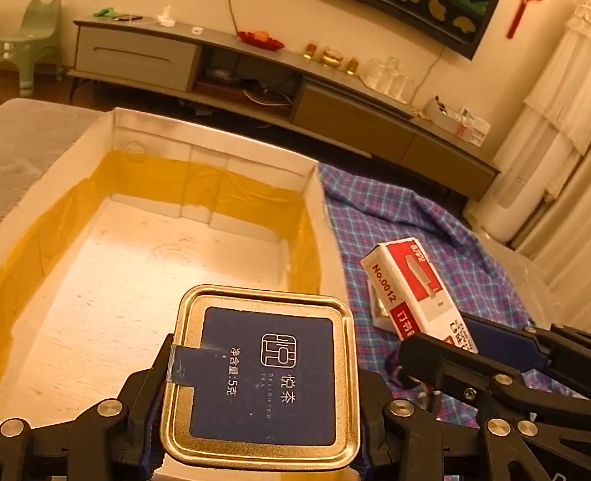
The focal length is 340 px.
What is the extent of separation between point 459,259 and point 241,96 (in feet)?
4.113

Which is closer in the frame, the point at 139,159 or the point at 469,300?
the point at 139,159

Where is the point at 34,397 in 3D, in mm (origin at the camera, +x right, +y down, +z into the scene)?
(-193, 119, 182)

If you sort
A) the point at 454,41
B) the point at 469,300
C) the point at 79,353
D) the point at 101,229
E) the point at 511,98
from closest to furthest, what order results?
the point at 79,353, the point at 101,229, the point at 469,300, the point at 454,41, the point at 511,98

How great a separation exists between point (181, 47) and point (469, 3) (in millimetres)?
1433

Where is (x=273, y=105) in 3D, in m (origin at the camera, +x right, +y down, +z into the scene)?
(-0.089, -0.622, 1.494)

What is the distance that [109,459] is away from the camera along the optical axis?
5.4 cm

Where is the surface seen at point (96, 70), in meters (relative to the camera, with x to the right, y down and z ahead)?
(-0.902, -0.819, 1.268)

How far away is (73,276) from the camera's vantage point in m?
0.273

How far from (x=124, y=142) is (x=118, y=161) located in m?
0.025

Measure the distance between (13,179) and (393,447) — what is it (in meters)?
0.477

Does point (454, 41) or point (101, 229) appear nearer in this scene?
point (101, 229)

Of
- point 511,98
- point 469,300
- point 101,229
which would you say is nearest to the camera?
point 101,229

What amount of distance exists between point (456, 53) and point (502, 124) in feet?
1.850

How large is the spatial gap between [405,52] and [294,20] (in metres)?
0.605

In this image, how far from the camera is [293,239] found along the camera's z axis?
1.192ft

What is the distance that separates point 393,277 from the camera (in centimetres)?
14.3

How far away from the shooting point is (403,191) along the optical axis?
0.566 metres

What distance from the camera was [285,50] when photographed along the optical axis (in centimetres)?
154.1

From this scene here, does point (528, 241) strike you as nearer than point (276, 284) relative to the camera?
No

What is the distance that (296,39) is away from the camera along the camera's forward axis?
1.539m

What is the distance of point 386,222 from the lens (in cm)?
56.0

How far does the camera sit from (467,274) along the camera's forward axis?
551 millimetres
